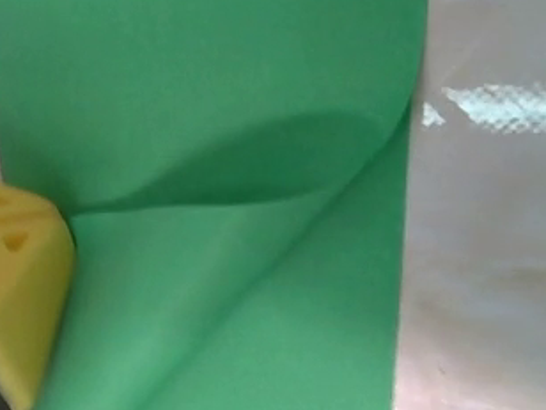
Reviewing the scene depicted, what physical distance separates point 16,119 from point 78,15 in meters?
0.03

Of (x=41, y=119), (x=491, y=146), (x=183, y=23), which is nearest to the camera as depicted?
(x=491, y=146)

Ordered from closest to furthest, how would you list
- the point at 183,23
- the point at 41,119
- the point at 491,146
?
the point at 491,146 < the point at 183,23 < the point at 41,119

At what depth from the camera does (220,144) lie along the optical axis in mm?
129

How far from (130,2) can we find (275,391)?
7.8 cm

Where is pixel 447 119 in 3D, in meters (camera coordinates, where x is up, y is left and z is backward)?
(0.012, -0.025, -0.110)

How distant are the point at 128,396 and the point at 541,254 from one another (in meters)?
0.08

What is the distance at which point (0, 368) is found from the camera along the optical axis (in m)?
0.11

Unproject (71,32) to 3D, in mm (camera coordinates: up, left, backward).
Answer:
(35, 41, -141)

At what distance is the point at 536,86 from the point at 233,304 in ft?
0.20

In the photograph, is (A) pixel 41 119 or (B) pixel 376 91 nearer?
(B) pixel 376 91

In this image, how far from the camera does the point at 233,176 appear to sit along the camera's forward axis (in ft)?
0.42

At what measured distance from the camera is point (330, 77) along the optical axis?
0.12 metres

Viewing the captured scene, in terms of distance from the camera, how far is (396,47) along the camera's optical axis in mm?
112

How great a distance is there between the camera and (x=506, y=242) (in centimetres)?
10.9

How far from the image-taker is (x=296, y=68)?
12.0 centimetres

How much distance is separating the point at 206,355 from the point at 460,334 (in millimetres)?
50

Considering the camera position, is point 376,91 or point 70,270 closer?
point 376,91

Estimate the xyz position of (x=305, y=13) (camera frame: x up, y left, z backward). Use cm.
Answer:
(3.0, -0.5, -11.7)

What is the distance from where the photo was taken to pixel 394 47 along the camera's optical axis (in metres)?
0.11

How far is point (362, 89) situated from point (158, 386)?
7.1 cm

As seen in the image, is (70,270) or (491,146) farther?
(70,270)

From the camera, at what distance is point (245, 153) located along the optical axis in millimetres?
127
